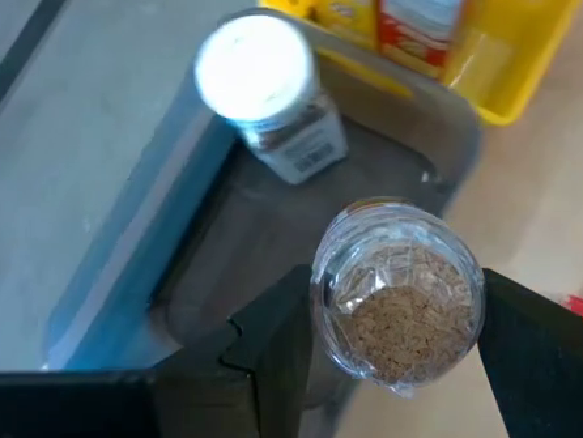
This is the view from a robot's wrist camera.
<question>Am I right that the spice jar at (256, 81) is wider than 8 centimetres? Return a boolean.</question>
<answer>False</answer>
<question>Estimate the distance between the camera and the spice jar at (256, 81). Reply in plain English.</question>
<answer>The camera sees the spice jar at (256, 81) at a depth of 16.3 centimetres.</answer>
